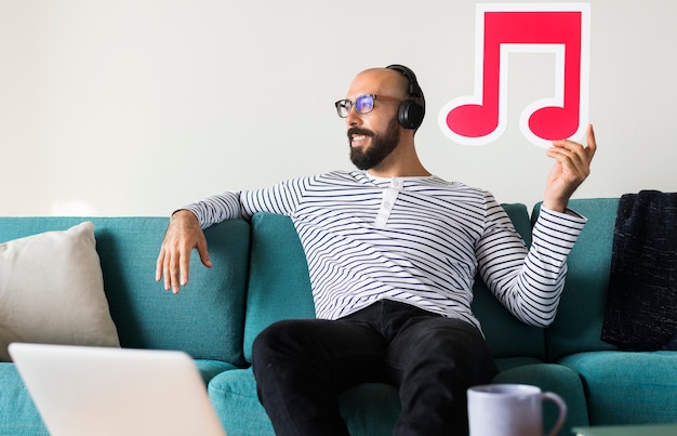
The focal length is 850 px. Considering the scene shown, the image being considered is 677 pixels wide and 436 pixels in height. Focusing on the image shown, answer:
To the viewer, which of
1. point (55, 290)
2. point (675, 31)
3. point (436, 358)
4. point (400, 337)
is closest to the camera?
point (436, 358)

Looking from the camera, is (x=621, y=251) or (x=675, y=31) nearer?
(x=621, y=251)

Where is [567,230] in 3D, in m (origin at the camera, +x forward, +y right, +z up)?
(2.02, 0.54, -0.03)

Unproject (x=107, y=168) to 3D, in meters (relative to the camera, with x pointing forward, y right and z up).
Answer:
(3.12, -0.84, 0.18)

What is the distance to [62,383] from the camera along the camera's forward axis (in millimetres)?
1082

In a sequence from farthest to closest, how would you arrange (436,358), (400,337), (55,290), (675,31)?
(675,31)
(55,290)
(400,337)
(436,358)

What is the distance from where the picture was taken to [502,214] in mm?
2289

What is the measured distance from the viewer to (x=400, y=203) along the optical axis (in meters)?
2.25

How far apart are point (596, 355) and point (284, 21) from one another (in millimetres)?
1662

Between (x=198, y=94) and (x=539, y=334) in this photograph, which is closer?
(x=539, y=334)

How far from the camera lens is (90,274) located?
2.30 m

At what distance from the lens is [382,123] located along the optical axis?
2387 millimetres

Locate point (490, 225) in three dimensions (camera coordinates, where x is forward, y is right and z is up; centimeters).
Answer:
(225, 40, -2)

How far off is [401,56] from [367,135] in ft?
2.55

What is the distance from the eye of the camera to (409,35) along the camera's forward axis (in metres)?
3.06

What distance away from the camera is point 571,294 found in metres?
2.34

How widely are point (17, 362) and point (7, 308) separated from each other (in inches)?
47.8

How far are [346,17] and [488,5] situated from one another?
1.67ft

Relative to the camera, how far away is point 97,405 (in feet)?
3.53

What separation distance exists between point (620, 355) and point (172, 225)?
3.78ft

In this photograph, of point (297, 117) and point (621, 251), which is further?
point (297, 117)

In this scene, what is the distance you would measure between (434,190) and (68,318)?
1.02 m

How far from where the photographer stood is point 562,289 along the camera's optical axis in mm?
2240
